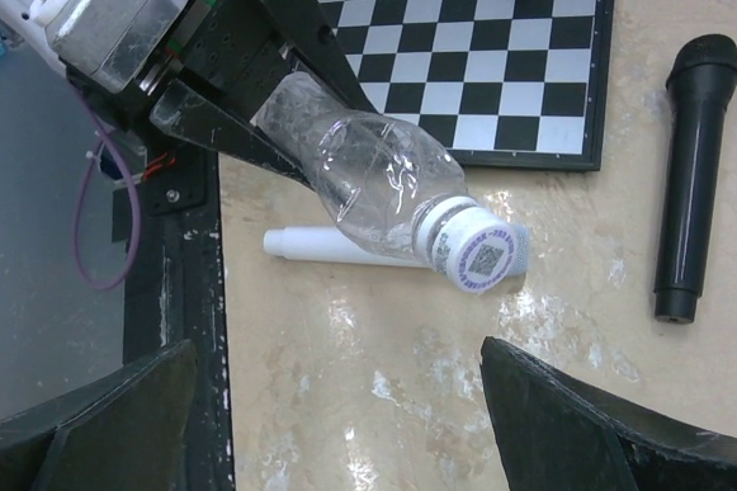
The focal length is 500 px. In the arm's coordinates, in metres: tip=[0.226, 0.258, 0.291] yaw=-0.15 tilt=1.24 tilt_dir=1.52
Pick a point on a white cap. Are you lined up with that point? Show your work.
White cap: pixel (467, 244)
Spot straight below the gripper: (432, 426)
Gap right in the picture ~ 0.041 m
Gap up in the picture ~ 0.039 m
Picture right, in the arm's axes = (cos(yaw), sin(yaw)) = (cos(-0.15), sin(-0.15)) = (0.989, -0.149)
Picture up, in the arm's axes = (-sin(yaw), cos(yaw)) = (0.149, 0.989)
Move = gap right * picture right + gap up * picture up = 0.041 * (0.989, -0.149) + 0.039 * (0.149, 0.989) = (0.046, 0.032) m
Goal = tip + move = (0.226, 0.258) + (0.046, 0.032) = (0.272, 0.290) m
Length of the move = sqrt(0.046**2 + 0.032**2) = 0.056 m
Lined up (within 0.02 m)? 0.056 >= 0.02, so no
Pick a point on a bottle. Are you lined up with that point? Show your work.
Bottle: pixel (388, 184)
Spot straight below the gripper: (432, 426)
Gap right in the picture ~ 0.012 m (measured in the arm's xy plane; from this camera angle, the point appears left of the landing spot)
Gap up in the picture ~ 0.077 m
Picture right, in the arm's axes = (cos(yaw), sin(yaw)) = (cos(-0.15), sin(-0.15)) = (0.989, -0.149)
Picture up, in the arm's axes = (-sin(yaw), cos(yaw)) = (0.149, 0.989)
Move = gap right * picture right + gap up * picture up = 0.012 * (0.989, -0.149) + 0.077 * (0.149, 0.989) = (0.023, 0.074) m
Goal = tip + move = (0.226, 0.258) + (0.023, 0.074) = (0.249, 0.332) m
Length of the move = sqrt(0.023**2 + 0.074**2) = 0.077 m
Lined up (within 0.02 m)? 0.077 >= 0.02, so no
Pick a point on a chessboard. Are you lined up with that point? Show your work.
Chessboard: pixel (490, 64)
Spot straight below the gripper: (432, 426)
Gap right in the picture ~ 0.077 m
Gap up in the picture ~ 0.320 m
Picture right, in the arm's axes = (cos(yaw), sin(yaw)) = (cos(-0.15), sin(-0.15)) = (0.989, -0.149)
Picture up, in the arm's axes = (-sin(yaw), cos(yaw)) = (0.149, 0.989)
Move = gap right * picture right + gap up * picture up = 0.077 * (0.989, -0.149) + 0.320 * (0.149, 0.989) = (0.124, 0.305) m
Goal = tip + move = (0.226, 0.258) + (0.124, 0.305) = (0.350, 0.563) m
Length of the move = sqrt(0.124**2 + 0.305**2) = 0.329 m
Lined up (within 0.02 m)? 0.329 >= 0.02, so no
